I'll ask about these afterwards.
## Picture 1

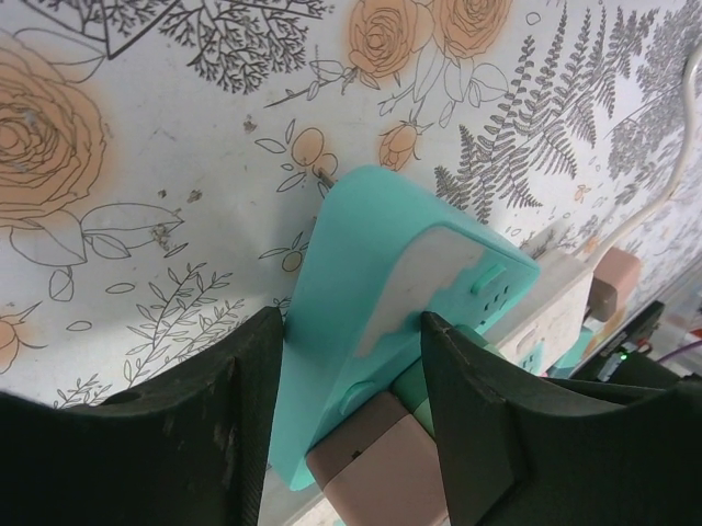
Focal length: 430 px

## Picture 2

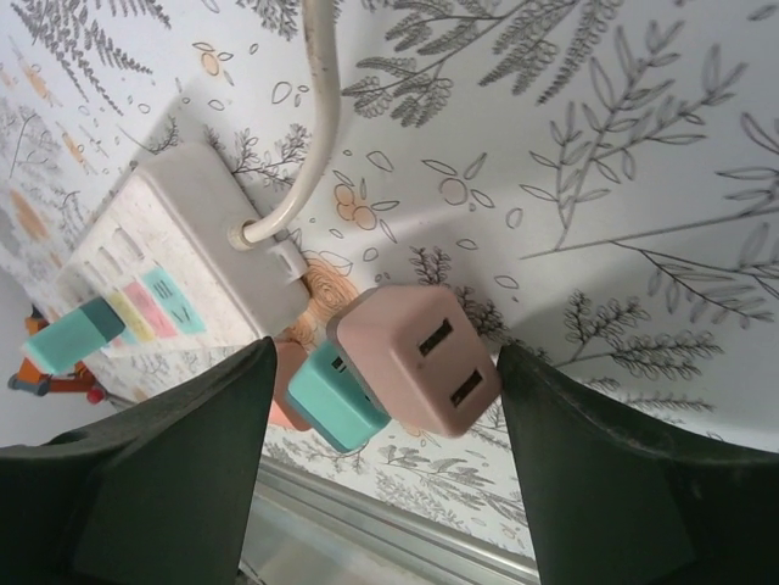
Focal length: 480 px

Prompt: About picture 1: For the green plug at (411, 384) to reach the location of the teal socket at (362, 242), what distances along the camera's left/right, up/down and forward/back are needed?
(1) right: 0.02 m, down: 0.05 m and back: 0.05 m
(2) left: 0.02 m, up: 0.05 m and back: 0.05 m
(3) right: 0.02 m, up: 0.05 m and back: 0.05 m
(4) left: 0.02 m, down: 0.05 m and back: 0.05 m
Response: (2)

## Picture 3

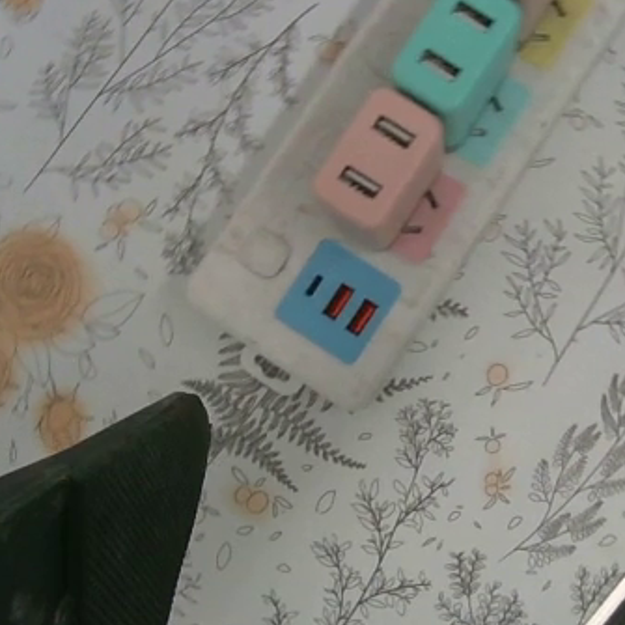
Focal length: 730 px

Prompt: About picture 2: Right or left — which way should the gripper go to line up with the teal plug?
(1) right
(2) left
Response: (2)

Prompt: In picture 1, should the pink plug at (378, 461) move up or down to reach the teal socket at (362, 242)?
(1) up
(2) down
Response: (1)

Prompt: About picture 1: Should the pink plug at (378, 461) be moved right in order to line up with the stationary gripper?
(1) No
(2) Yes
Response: (1)

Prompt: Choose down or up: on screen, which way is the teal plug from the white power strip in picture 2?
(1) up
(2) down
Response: (2)

